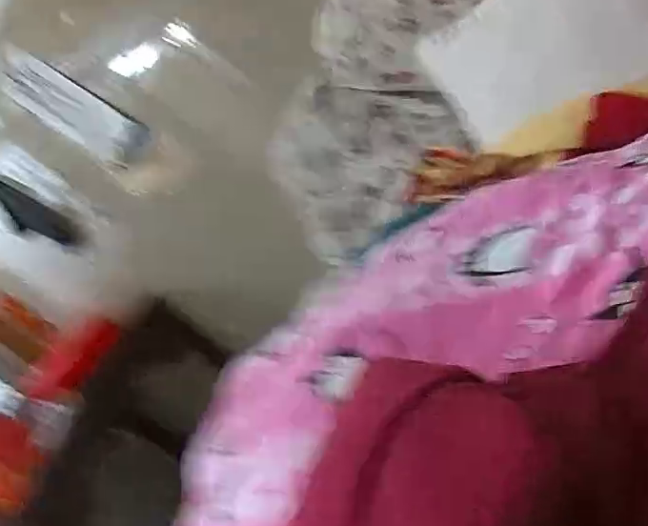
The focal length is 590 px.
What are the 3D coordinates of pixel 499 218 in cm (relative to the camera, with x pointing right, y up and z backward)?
(11.3, 3.2, -38.0)

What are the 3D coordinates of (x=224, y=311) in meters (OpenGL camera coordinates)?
(-0.309, -0.138, -1.821)

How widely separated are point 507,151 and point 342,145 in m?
0.344

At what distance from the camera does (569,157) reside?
0.516 meters

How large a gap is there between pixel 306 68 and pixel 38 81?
82.5 cm

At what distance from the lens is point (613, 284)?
0.259 metres

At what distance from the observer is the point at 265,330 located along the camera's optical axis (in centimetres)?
181.3

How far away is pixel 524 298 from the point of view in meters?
0.306

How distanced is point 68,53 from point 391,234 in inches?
45.59

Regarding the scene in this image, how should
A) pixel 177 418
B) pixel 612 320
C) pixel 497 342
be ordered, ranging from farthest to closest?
pixel 177 418, pixel 497 342, pixel 612 320

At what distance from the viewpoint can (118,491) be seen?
2302 millimetres

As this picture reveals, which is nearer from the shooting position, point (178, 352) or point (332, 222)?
point (332, 222)

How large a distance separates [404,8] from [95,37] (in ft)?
2.960

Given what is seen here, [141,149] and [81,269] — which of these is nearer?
[141,149]

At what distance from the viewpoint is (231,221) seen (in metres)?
1.564

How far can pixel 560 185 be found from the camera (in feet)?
1.191

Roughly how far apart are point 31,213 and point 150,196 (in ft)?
1.676

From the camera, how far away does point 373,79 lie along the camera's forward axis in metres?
0.847

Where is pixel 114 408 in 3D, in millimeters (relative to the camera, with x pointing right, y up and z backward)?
(-637, -390, -1658)

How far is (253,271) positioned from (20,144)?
881mm

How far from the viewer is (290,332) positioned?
0.684 meters

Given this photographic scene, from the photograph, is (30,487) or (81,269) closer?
(30,487)

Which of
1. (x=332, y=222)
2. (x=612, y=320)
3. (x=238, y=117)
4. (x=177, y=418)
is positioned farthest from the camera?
(x=177, y=418)
